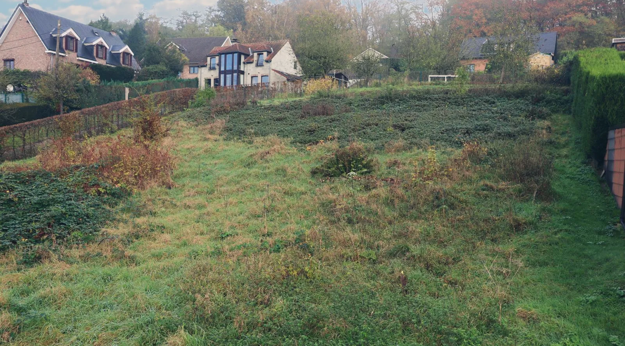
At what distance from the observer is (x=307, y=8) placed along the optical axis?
194 ft

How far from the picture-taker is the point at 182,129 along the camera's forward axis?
1880 cm

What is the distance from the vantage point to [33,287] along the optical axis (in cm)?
578

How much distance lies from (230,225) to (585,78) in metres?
10.3

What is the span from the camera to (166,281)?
591 centimetres

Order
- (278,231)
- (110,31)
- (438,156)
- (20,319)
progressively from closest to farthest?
(20,319)
(278,231)
(438,156)
(110,31)

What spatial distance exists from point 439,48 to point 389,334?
26410mm

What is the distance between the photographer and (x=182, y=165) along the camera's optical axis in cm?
1340

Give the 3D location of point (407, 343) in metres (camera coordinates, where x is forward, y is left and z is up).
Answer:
(4.39, -0.97, -1.74)

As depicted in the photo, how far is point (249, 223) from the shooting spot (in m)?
8.32

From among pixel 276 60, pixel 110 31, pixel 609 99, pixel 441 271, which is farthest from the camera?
pixel 110 31

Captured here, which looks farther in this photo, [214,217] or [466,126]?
[466,126]

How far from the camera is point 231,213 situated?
8.98 meters

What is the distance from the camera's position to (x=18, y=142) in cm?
1759

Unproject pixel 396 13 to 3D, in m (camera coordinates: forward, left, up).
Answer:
(61.50, -12.09, 22.78)

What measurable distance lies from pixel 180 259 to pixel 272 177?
16.3ft

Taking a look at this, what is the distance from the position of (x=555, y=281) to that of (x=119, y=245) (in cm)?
666

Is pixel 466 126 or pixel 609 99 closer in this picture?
pixel 609 99

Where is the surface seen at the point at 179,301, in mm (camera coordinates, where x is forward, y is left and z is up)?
(5312, 1645, -1592)

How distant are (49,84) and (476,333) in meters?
28.7

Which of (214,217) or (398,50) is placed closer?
(214,217)

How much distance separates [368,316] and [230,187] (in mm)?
6805

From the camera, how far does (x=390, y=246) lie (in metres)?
6.88
